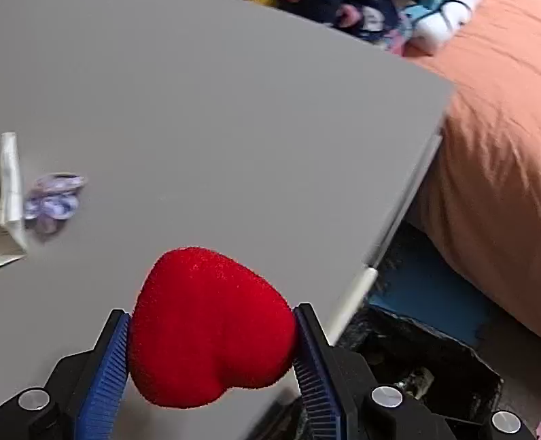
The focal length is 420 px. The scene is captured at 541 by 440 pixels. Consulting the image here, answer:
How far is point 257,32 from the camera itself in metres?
0.292

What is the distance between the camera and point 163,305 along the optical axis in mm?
106

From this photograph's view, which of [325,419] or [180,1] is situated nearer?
[325,419]

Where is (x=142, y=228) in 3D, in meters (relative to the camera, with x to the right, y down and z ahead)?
(-0.070, 0.005, 0.221)

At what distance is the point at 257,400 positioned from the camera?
0.179m

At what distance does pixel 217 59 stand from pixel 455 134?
494 mm

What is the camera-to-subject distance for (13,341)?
0.625 feet

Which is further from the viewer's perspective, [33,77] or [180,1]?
[180,1]

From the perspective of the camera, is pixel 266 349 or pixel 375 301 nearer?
pixel 266 349

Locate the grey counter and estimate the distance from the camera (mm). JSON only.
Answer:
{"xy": [184, 98], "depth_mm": 264}

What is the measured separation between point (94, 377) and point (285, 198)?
0.522ft

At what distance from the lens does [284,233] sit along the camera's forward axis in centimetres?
21.7

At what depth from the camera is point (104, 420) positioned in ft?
0.268

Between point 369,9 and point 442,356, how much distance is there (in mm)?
598

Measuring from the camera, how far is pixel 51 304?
0.658 ft

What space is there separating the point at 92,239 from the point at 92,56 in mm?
164

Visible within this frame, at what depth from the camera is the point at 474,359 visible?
66.6cm

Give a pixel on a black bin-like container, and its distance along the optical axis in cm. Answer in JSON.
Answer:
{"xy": [435, 370], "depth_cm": 75.5}

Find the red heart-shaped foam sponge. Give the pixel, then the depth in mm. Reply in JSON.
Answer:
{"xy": [211, 329], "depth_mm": 105}

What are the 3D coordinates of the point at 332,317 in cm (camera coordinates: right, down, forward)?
(3.0, 4.7, 19.8)
